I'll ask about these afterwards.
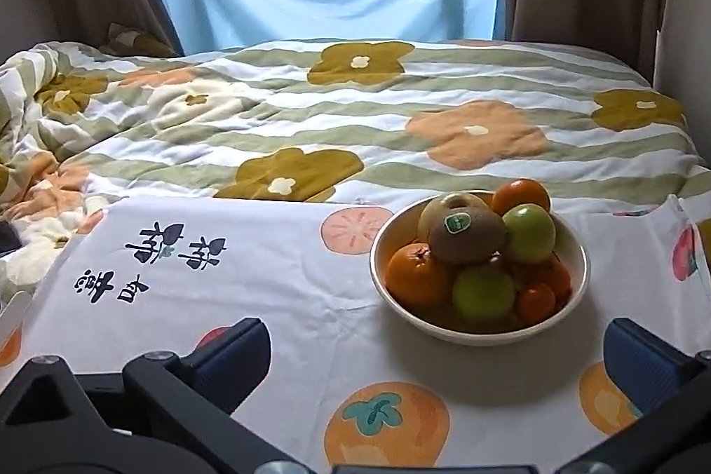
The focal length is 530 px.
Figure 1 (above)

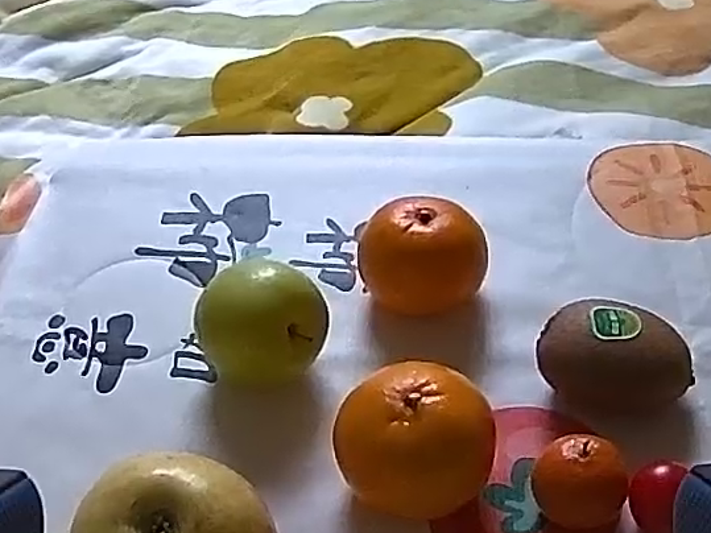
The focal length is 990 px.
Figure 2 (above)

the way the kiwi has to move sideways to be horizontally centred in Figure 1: left.
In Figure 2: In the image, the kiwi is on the right.
